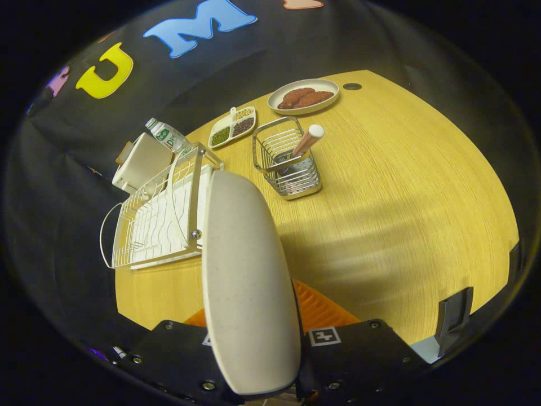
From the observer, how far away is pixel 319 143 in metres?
0.338

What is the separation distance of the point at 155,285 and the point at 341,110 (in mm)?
674

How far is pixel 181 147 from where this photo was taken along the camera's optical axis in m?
0.494

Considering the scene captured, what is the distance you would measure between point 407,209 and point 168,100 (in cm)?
84.3

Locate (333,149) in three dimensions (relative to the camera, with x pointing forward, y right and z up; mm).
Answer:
(317, 116, 114)

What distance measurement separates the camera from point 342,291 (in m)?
0.199

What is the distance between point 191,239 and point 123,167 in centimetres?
39.2

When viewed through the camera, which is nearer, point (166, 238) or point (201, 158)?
point (201, 158)

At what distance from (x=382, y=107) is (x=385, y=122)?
0.215ft

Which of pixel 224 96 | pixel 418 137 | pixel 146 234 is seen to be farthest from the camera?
pixel 224 96

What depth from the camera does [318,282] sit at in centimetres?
21.9

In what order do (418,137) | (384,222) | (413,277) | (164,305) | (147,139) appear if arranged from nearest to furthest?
(413,277)
(384,222)
(418,137)
(164,305)
(147,139)

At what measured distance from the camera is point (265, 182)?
34.9 cm

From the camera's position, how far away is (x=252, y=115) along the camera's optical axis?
0.474 m

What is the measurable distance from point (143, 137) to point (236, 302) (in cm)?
65.9

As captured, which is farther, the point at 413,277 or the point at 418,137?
the point at 418,137

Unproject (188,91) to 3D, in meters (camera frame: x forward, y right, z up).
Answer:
(0.537, -0.320, 0.502)

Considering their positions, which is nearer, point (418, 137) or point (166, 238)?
point (418, 137)

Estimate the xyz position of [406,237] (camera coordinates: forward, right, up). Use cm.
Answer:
(19.2, 17.9, -5.0)

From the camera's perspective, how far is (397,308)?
0.494 ft

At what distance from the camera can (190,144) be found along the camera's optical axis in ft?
1.697

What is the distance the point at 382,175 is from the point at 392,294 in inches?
7.96

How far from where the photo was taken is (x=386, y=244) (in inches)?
7.95
